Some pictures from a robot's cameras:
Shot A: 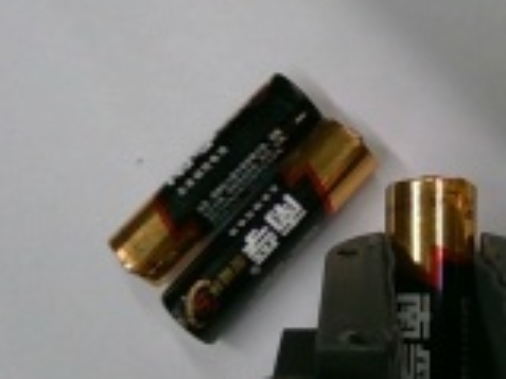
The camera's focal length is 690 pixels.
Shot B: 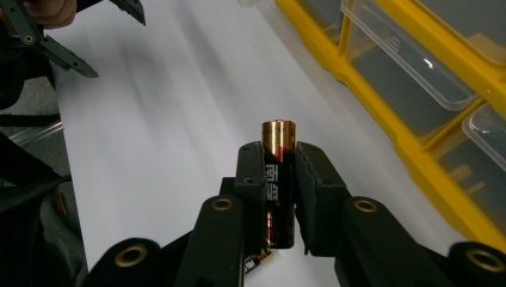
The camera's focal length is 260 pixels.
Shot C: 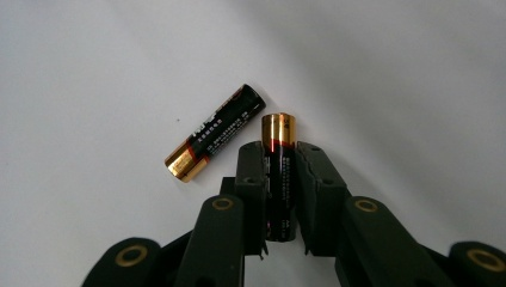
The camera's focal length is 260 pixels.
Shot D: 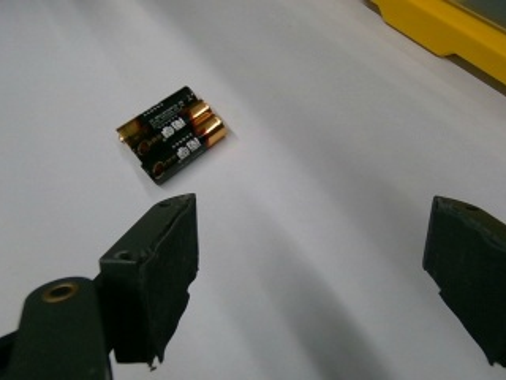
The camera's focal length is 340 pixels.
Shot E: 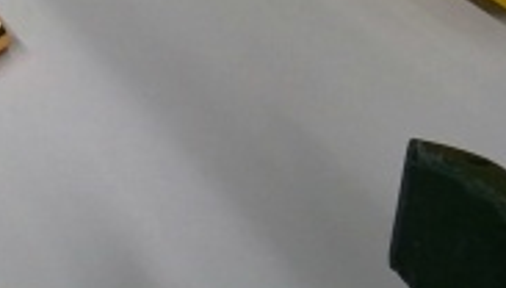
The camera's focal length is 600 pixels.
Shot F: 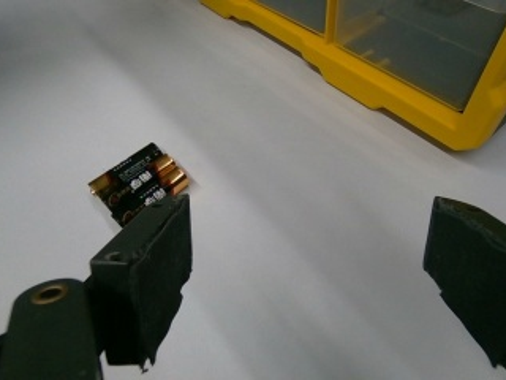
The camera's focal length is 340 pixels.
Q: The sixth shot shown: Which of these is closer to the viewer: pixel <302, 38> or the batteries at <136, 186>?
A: Between pixel <302, 38> and the batteries at <136, 186>, the lens is nearest to the batteries at <136, 186>.
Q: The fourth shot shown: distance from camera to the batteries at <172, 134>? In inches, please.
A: The camera sees the batteries at <172, 134> at a depth of 7.7 inches.
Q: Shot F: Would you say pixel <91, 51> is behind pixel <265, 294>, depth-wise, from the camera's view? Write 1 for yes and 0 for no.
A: 1
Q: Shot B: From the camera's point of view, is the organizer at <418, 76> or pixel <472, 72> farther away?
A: Of pixel <472, 72> and the organizer at <418, 76>, the one sitting further away is the organizer at <418, 76>.
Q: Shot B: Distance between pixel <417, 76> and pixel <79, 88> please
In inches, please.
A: The straight-line distance between pixel <417, 76> and pixel <79, 88> is 15.1 inches.
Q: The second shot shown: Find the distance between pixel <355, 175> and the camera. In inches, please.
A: From where the picture was taken, pixel <355, 175> is about 9.4 inches away.
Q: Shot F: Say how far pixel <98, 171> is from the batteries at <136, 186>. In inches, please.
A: The straight-line distance between pixel <98, 171> and the batteries at <136, 186> is 1.7 inches.
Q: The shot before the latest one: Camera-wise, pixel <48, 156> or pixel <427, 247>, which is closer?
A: Looking at pixel <48, 156> and pixel <427, 247>, what sits nearer the lens is pixel <427, 247>.
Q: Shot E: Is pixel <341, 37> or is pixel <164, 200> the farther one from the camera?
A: Seen from the camera, of pixel <341, 37> and pixel <164, 200> the further one is pixel <341, 37>.
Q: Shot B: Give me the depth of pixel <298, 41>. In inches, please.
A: The camera is separated from pixel <298, 41> by 12.2 inches.
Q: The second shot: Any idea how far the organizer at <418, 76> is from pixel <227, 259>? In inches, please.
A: The segment joining the organizer at <418, 76> and pixel <227, 259> has a length of 6.6 inches.
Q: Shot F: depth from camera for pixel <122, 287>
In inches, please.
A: Pixel <122, 287> is at a depth of 2.7 inches.
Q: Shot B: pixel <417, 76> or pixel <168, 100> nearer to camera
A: Looking at pixel <417, 76> and pixel <168, 100>, what sits nearer the lens is pixel <417, 76>.
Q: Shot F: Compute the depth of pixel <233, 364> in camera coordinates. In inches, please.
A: Pixel <233, 364> has a depth from the camera of 6.3 inches.
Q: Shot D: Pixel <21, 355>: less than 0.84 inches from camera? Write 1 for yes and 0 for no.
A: 0
